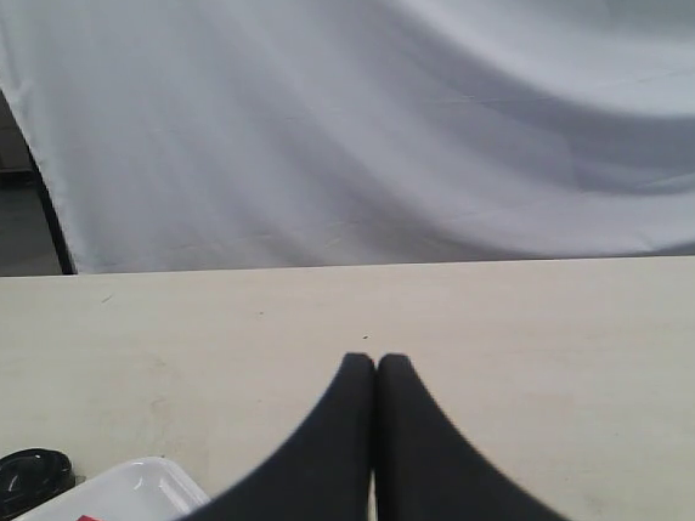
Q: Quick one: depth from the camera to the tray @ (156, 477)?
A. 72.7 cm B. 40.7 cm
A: B.
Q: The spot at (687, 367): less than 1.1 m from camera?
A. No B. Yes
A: B.
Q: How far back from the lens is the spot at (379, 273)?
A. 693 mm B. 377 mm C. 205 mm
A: A.
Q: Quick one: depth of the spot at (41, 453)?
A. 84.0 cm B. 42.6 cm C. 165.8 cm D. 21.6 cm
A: B.
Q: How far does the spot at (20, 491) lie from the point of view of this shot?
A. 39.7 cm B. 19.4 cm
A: A.
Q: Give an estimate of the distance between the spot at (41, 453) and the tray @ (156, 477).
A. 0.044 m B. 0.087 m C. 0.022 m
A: B.
